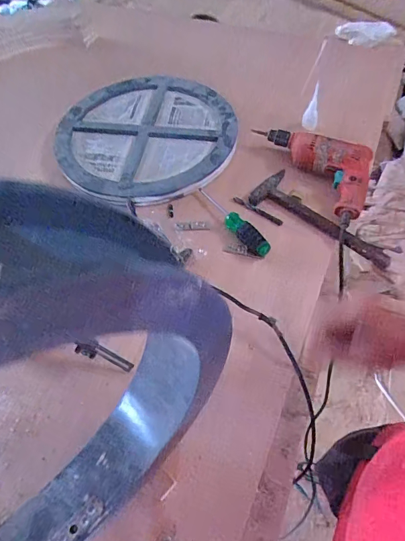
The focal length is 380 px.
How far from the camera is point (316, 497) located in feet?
3.916

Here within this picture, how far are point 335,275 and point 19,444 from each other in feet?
1.934

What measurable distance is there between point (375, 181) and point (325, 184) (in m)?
1.346

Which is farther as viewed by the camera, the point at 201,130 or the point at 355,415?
the point at 355,415

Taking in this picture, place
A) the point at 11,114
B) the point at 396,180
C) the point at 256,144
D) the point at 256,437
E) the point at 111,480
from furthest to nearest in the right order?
1. the point at 396,180
2. the point at 11,114
3. the point at 256,144
4. the point at 256,437
5. the point at 111,480

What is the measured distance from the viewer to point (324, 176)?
765mm

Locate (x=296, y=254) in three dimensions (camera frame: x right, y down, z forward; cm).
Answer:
(17.8, -3.1, 72.6)

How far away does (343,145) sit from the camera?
757 mm

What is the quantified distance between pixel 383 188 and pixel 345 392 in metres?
1.047

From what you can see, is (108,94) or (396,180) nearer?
(108,94)

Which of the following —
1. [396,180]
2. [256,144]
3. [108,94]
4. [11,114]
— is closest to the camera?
[256,144]

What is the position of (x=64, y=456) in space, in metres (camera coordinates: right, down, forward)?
(-0.191, 0.257, 0.531)

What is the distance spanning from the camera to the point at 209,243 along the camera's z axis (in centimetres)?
70.9

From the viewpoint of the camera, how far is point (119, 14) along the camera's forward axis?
1.385 m

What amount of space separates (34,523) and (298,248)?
578 mm

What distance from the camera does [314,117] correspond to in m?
0.867

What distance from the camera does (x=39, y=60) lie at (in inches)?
47.43

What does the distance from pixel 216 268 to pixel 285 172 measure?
0.857 feet

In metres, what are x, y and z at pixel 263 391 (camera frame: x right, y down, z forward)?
(0.093, 0.184, 0.583)

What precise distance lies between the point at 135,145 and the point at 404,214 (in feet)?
4.564

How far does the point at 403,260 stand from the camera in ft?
5.321

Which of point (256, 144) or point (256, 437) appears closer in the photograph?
point (256, 437)

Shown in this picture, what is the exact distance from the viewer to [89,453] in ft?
1.561
